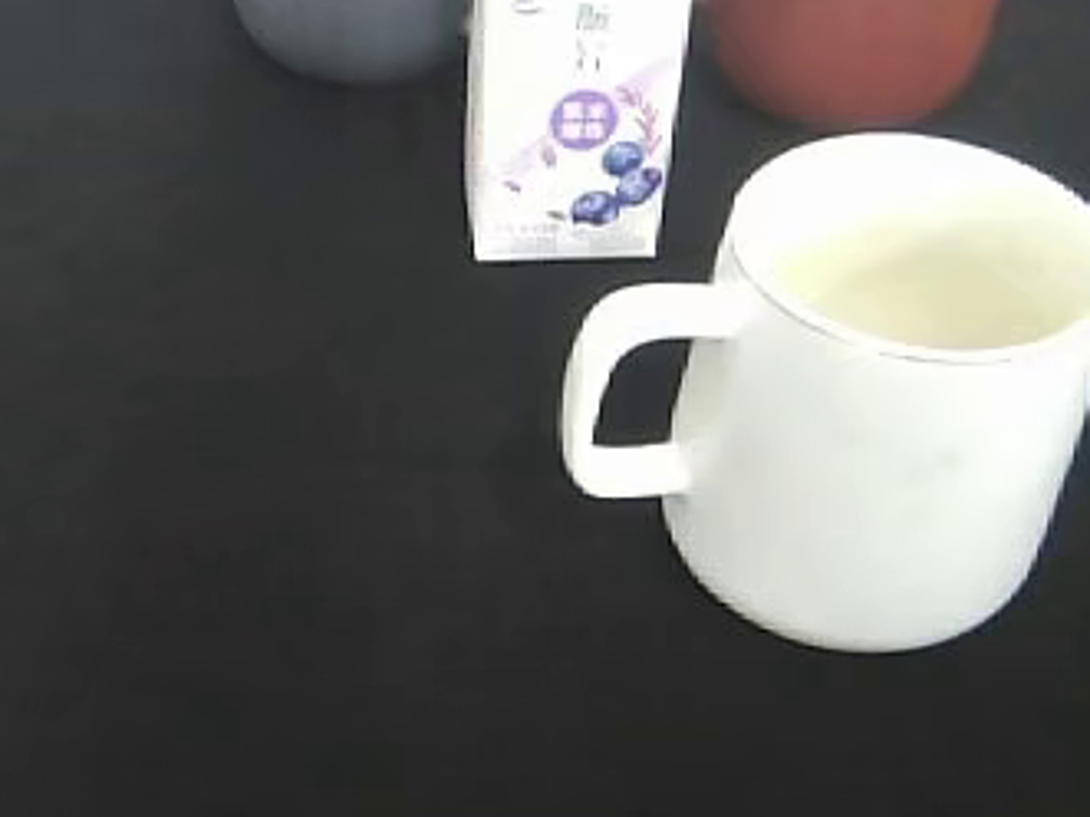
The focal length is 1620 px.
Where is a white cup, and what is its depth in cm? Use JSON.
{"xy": [854, 492], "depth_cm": 34.0}
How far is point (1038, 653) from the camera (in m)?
0.375
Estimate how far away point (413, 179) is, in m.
0.503
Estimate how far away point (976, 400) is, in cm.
31.9
